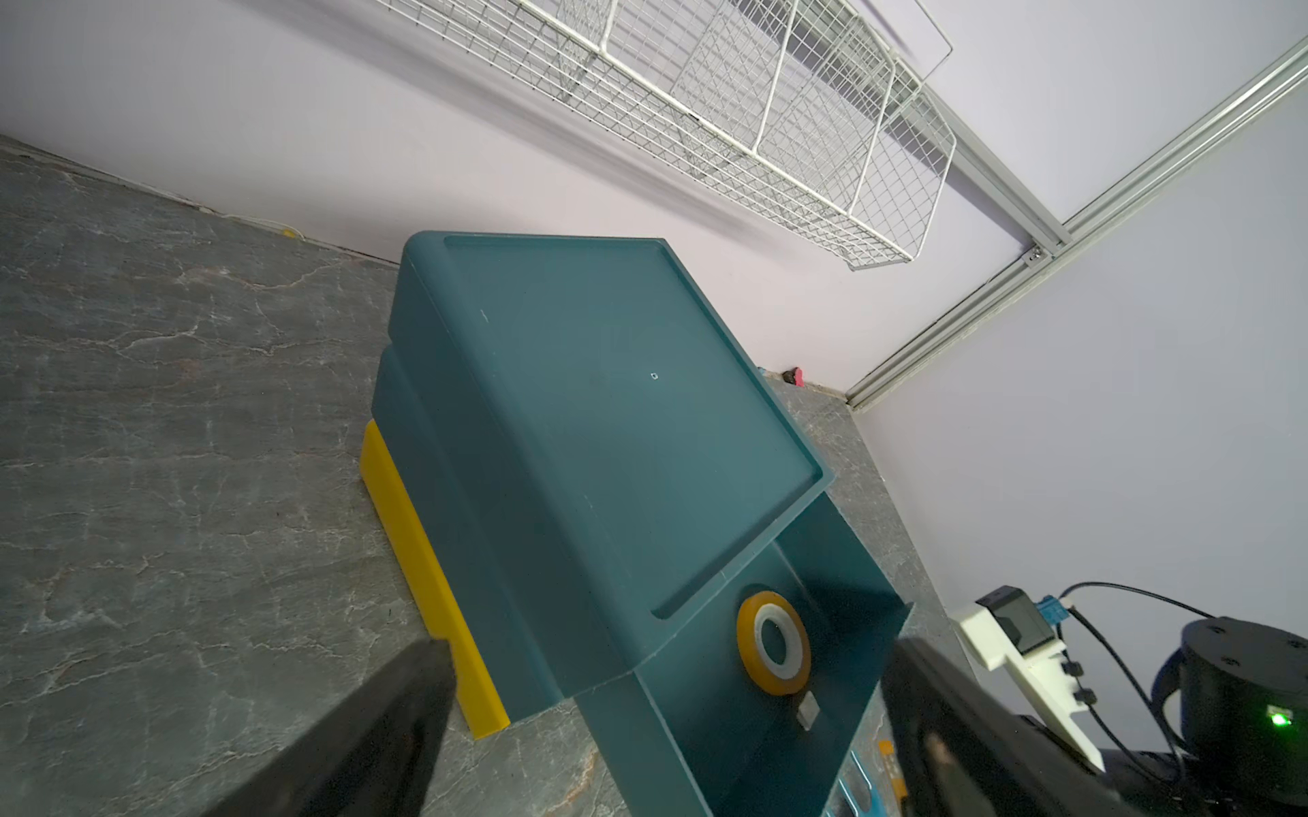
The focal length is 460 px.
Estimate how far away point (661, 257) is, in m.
0.328
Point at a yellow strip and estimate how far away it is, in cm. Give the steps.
Location: (479, 699)
Edge pixels: (364, 437), (493, 732)
Apparent size = sqrt((493 - 364)^2 + (732 - 437)^2) = 322 px
True size: about 19.8 cm
Depth = focal length * true size / apparent size = 460 * 19.8 / 322 = 28.3 cm
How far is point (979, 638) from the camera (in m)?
0.278
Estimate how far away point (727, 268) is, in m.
0.629
